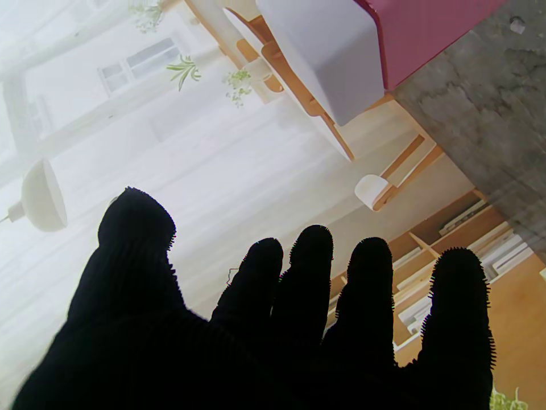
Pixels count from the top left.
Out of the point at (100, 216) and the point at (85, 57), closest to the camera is the point at (100, 216).
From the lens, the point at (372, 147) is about 46.6 centimeters away.
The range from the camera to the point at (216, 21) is 59.4 centimeters.
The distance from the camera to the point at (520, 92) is 23.3 centimeters.
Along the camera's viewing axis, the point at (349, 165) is 46.0 centimeters out.
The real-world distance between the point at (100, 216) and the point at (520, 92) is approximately 52.8 centimeters.
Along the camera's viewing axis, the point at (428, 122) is 43.3 centimeters out.
